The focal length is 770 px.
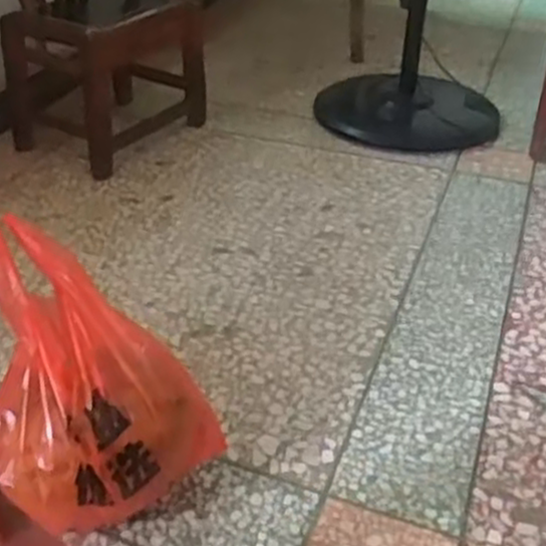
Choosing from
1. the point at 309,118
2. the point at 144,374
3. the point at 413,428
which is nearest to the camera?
the point at 144,374

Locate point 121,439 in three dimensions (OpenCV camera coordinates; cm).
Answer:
(-15.5, 16.7, 80.3)

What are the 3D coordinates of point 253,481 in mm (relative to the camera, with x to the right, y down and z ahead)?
(-25, 245, 956)

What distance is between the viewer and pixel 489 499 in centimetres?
94.6

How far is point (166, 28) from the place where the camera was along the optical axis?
1.52 metres

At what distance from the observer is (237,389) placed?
107.6cm

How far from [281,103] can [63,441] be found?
1.21m

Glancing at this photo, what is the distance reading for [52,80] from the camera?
1.57 m

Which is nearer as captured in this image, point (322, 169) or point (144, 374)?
point (144, 374)

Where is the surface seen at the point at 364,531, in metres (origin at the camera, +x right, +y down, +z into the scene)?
(0.100, 0.283, 0.903)

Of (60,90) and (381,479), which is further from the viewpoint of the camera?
(60,90)

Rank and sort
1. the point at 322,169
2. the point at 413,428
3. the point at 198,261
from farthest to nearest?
1. the point at 322,169
2. the point at 198,261
3. the point at 413,428

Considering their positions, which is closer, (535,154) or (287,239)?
(287,239)

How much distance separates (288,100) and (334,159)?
320 mm

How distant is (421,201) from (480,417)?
543 mm

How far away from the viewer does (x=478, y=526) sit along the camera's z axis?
3.004ft

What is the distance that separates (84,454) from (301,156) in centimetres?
95.5

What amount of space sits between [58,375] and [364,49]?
1562mm

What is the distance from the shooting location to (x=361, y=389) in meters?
1.08

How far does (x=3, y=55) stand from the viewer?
148.4cm

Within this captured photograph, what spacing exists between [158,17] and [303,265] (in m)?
0.59

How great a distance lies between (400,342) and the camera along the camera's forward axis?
1162 mm

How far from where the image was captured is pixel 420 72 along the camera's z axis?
6.292ft
